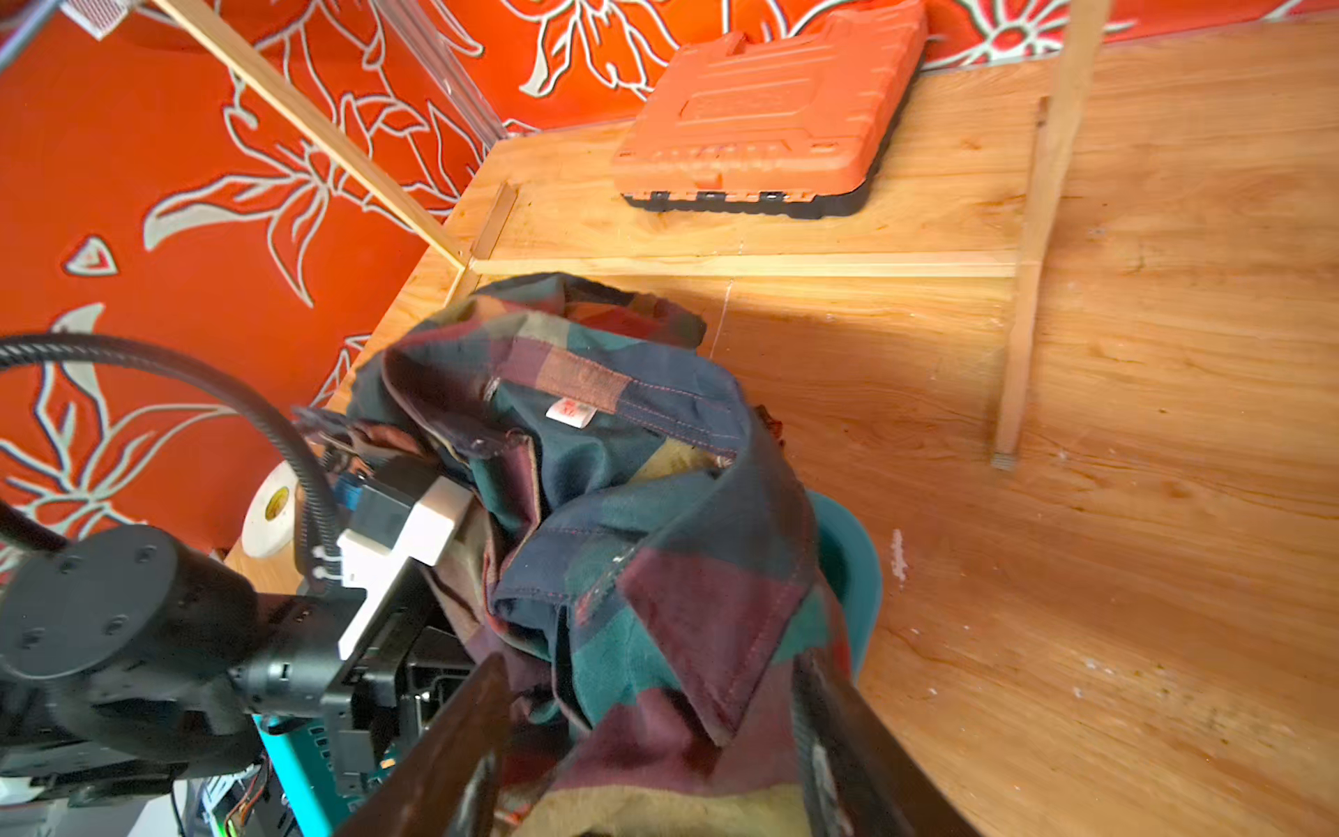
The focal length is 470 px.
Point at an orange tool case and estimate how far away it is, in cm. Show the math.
Location: (764, 123)
Edge pixels: (626, 140), (901, 104)
Apparent size = sqrt((901 - 626)^2 + (140 - 104)^2) = 277 px
Actual size: about 26.5 cm
Depth = focal length * actual size / apparent size = 470 * 26.5 / 277 = 45.0 cm
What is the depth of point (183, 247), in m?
0.561
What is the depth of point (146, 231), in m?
0.534
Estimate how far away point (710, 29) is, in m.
0.528
